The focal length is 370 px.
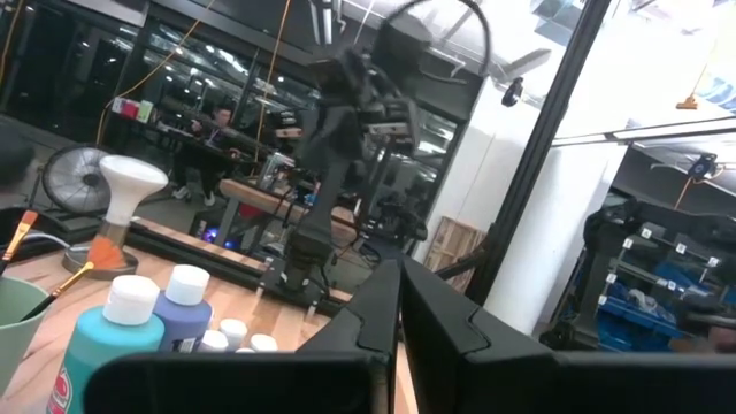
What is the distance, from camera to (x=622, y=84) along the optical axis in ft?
10.409

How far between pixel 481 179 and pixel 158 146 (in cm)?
348.0

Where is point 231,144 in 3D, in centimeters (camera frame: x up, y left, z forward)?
(65.1, 136.7, 365.9)

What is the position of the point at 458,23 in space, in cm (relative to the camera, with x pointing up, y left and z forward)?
(183.4, -86.2, 363.4)

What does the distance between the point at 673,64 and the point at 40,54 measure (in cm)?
551.1

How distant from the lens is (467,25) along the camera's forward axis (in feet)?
11.904

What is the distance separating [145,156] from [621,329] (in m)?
5.099

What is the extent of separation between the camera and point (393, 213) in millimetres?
2280

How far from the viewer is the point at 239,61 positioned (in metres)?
3.851

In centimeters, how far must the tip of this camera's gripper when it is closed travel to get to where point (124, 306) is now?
22.2

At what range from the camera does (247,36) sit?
3.861 m

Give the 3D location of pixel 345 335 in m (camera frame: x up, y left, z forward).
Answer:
(-0.021, 0.004, 0.062)

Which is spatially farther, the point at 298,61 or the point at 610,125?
the point at 298,61

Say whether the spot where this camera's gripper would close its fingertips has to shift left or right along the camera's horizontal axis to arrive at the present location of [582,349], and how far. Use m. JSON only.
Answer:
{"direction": "right", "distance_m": 0.424}

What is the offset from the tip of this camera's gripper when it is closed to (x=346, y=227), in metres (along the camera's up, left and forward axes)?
(-0.077, 0.146, 2.027)

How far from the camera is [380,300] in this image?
0.250 ft

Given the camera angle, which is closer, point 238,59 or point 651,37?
point 651,37

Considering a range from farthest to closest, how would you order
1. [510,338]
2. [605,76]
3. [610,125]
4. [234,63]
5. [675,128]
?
[234,63] → [610,125] → [605,76] → [675,128] → [510,338]

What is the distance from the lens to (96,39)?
359.1 cm

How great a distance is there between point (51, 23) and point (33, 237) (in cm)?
434.0

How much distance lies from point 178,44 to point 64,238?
12.846 feet

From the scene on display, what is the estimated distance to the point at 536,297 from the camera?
358.7 centimetres

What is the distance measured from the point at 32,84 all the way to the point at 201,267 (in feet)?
13.899

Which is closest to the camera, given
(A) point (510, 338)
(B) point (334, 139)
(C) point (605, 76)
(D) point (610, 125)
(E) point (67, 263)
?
(A) point (510, 338)

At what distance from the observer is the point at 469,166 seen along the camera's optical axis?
173.76 inches

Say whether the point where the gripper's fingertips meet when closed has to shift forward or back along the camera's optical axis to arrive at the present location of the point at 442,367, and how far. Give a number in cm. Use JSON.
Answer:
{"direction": "back", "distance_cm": 4.2}

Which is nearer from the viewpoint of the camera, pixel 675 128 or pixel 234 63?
pixel 675 128
